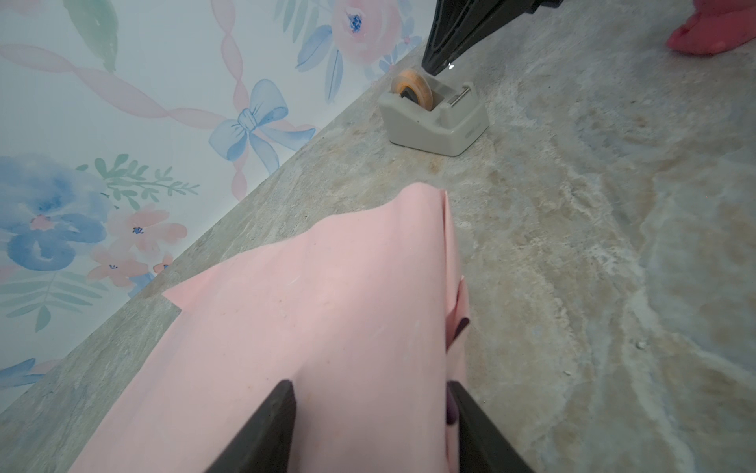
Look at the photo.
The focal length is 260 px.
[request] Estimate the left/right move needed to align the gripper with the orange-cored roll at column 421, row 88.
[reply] right: 49 mm
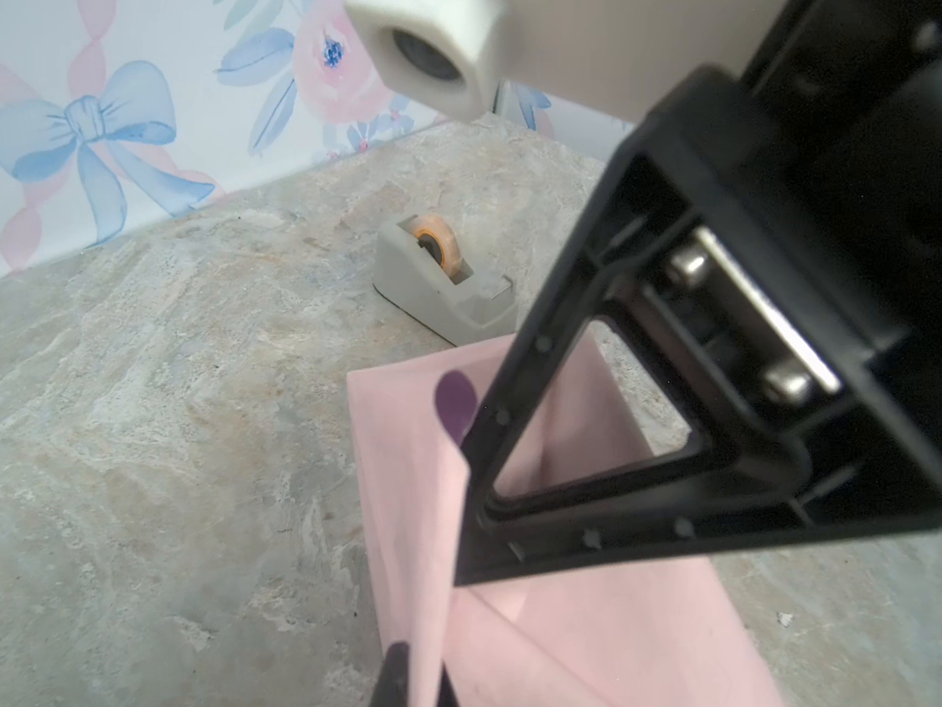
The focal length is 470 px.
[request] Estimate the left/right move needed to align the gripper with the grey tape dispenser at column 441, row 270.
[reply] right: 16 mm
